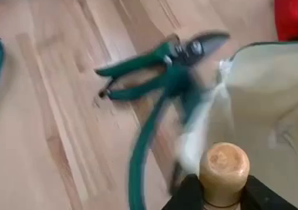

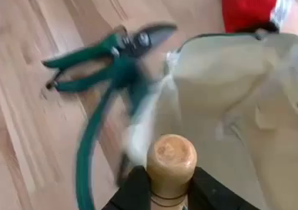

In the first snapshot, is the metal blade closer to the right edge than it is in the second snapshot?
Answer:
Yes
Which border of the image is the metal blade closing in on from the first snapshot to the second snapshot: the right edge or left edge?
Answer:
Left edge
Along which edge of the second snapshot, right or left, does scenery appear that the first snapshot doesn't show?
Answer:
Right
